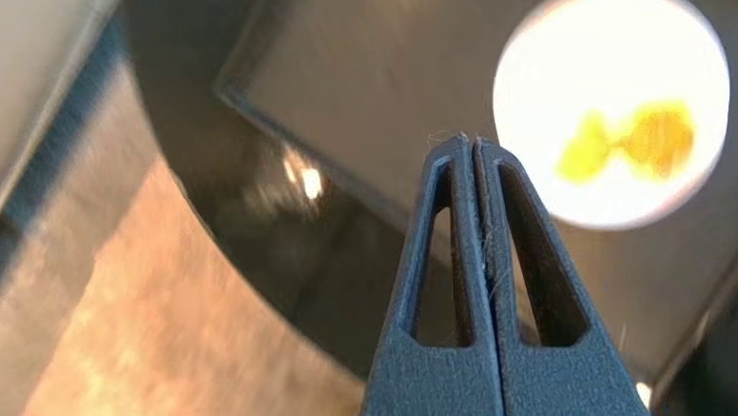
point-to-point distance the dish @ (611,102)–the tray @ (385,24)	17 centimetres.
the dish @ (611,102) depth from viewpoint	35 centimetres.
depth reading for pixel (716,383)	33 centimetres.
